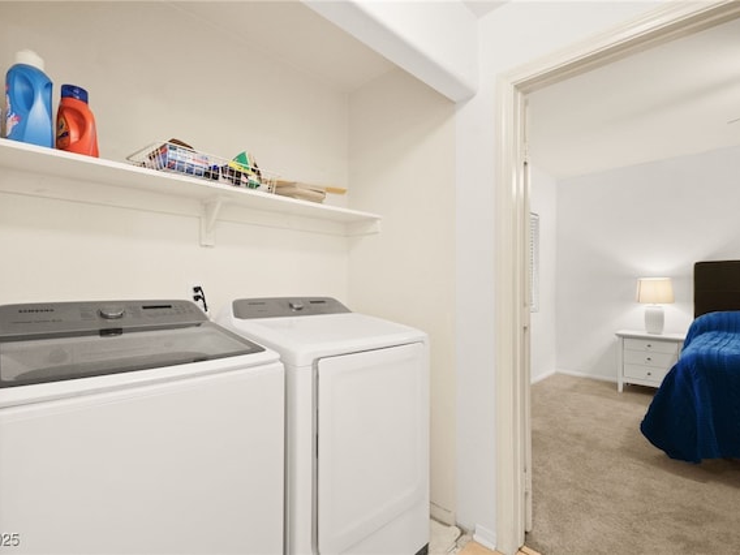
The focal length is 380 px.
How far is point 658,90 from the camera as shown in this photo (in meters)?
2.77

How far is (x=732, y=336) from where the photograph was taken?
3.06 meters

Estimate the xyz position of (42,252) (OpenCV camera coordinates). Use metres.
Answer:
(-1.22, -0.09, 1.38)

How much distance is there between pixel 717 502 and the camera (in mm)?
2087

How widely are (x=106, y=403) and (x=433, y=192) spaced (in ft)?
5.40

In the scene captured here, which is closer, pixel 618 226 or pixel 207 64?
pixel 207 64

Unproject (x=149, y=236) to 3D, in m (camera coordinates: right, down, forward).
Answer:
(-0.97, -0.18, 1.63)

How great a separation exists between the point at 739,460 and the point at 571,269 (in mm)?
2725

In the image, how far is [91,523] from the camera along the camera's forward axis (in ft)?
2.74

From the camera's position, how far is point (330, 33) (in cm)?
193

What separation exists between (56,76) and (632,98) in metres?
3.53

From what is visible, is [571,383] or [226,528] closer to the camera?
[226,528]

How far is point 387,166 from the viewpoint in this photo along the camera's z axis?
2233mm

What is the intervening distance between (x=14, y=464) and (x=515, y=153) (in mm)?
1910

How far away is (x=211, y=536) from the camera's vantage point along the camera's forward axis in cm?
102

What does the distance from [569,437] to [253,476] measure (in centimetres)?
270

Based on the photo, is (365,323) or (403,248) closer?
(365,323)

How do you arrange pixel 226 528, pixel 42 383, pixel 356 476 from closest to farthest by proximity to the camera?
pixel 42 383 → pixel 226 528 → pixel 356 476

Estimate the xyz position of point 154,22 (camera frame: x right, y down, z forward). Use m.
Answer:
(-0.97, -1.15, 1.68)

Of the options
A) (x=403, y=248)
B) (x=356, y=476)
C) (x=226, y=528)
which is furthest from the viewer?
(x=403, y=248)

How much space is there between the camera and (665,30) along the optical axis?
52.1 inches

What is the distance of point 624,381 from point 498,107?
12.7ft

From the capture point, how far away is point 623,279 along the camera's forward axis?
456cm
